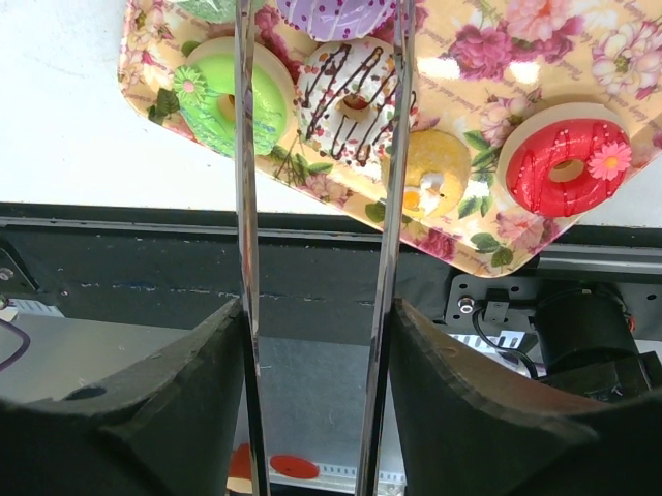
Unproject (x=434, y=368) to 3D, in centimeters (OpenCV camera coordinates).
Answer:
(2.0, 2.4, 8.8)

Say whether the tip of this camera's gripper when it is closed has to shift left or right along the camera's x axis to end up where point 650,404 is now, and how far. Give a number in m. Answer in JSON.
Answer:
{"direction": "right", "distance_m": 0.031}

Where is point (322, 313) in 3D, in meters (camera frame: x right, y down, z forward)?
(-0.009, 0.062, 0.422)

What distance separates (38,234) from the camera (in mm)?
404

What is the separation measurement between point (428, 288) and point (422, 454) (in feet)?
0.957

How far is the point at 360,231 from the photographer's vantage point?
1.208 feet

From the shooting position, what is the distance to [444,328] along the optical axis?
411 millimetres

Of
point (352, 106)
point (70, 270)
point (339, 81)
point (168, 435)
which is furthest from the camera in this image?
point (70, 270)

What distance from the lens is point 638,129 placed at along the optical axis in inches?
10.21

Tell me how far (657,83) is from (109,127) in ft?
1.107

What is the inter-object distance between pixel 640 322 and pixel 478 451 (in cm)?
38.3

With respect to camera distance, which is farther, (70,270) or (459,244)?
(70,270)

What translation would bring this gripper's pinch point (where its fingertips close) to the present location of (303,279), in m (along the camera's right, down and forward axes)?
(-0.020, 0.009, 0.247)

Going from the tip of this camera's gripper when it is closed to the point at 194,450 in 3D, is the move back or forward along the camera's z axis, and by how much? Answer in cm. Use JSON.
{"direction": "back", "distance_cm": 6.7}

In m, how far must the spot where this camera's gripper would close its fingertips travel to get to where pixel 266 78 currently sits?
0.146

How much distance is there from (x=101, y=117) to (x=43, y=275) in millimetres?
226

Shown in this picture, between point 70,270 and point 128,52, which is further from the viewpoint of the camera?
point 70,270

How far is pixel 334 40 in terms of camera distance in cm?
21.8

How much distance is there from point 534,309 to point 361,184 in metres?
0.181

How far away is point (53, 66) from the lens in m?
0.283

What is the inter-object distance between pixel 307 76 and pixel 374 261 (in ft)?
0.577

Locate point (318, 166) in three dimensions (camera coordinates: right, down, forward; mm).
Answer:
(-9, -56, 307)

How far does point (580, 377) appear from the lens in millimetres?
305

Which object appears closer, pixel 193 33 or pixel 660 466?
pixel 660 466

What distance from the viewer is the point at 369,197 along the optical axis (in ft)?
1.039

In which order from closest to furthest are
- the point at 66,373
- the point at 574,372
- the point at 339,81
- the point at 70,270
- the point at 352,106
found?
the point at 339,81 < the point at 352,106 < the point at 574,372 < the point at 70,270 < the point at 66,373

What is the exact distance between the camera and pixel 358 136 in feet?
0.823
